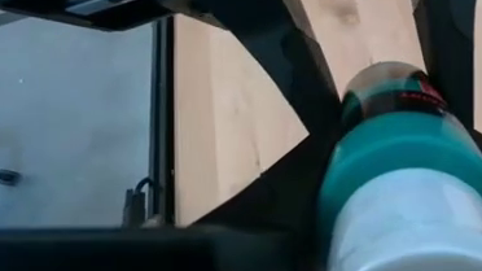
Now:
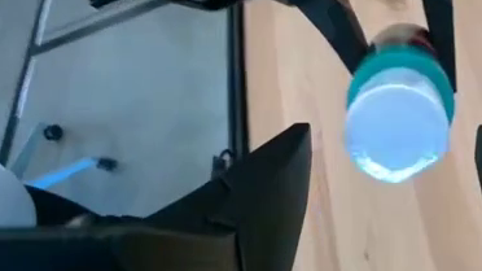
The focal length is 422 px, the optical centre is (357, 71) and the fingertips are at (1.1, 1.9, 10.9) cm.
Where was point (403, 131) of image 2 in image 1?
out of view
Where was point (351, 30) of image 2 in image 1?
[315, 70]
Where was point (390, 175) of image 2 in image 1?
out of view
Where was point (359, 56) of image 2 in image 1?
[330, 119]
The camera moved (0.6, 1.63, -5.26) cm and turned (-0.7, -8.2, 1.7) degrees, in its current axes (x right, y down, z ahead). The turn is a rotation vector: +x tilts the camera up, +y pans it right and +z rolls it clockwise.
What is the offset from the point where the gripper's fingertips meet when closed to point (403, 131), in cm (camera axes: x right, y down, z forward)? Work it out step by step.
Match in image 1: out of view, so can't triangulate
Depth by eye: about 10.6 cm
Right of the camera = (x - centre x) * depth / focal length = (403 - 357) * 10.6 / 422 = 1.2 cm
Down from the camera = (y - centre y) * depth / focal length = (131 - 71) * 10.6 / 422 = 1.5 cm
From the fingertips = (right, down, depth) - fingertips = (1.2, 1.5, 10.6) - (1.1, 1.9, 10.9) = (0.1, -0.4, -0.3) cm
Between the fingers? yes
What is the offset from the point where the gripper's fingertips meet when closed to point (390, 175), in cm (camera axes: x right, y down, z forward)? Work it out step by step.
Match in image 1: out of view, so can't triangulate
Depth by eye: about 10.9 cm
Right of the camera = (x - centre x) * depth / focal length = (390 - 357) * 10.9 / 422 = 0.9 cm
Down from the camera = (y - centre y) * depth / focal length = (175 - 71) * 10.9 / 422 = 2.7 cm
From the fingertips = (right, down, depth) - fingertips = (0.9, 2.7, 10.9) - (1.1, 1.9, 10.9) = (-0.2, 0.8, 0.0) cm
Between the fingers? yes
